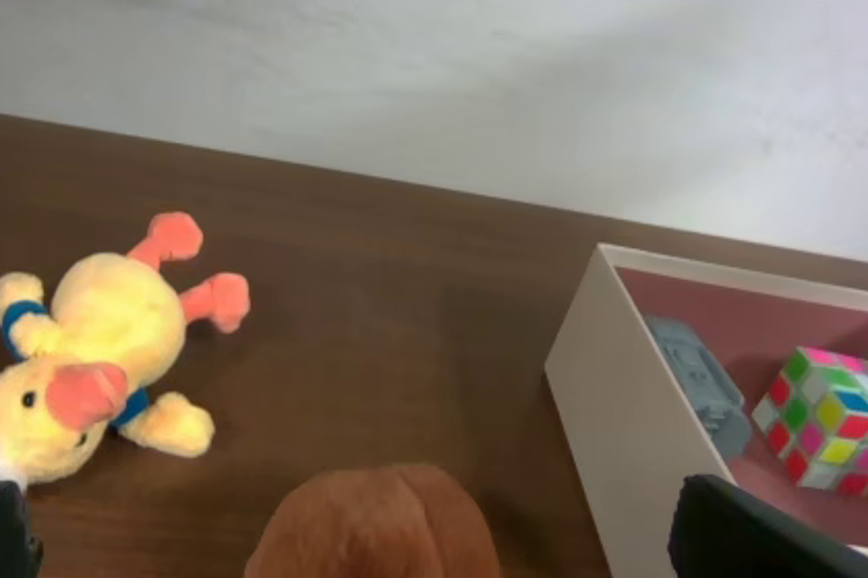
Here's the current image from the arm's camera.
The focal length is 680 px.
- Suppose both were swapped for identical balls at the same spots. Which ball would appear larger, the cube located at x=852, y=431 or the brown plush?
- The brown plush.
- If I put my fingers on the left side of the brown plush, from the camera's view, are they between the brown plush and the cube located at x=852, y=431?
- No.
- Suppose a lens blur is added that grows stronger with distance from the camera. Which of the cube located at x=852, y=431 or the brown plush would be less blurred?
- The brown plush.
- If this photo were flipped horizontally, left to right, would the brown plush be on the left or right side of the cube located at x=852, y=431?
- Right.
